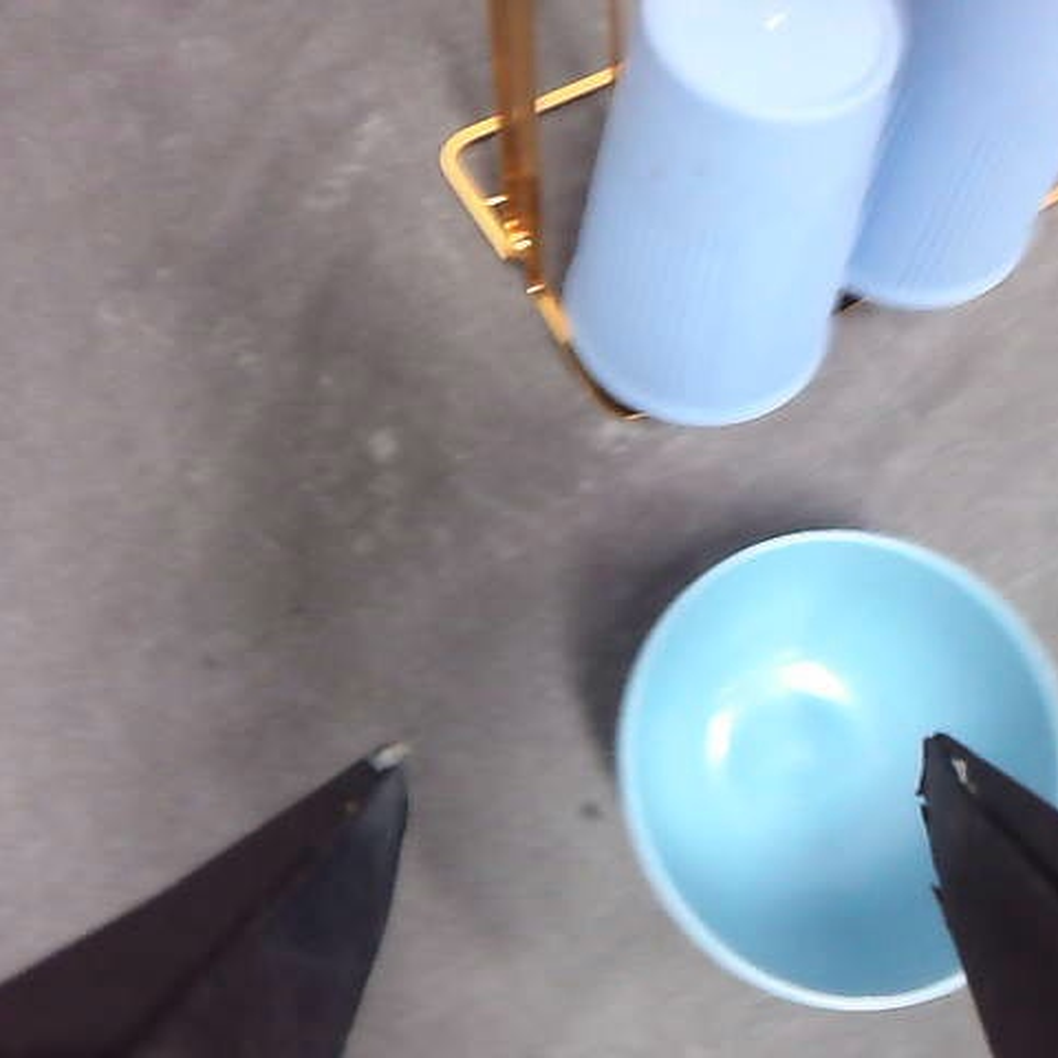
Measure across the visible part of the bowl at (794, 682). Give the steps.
True size ≈ 12.4 cm
Edge pixels: (708, 951), (966, 572)
Size in pixels = √((966 − 708)² + (951 − 572)²) = 458 px
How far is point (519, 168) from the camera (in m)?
0.317
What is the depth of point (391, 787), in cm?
11.6
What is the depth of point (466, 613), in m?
0.324
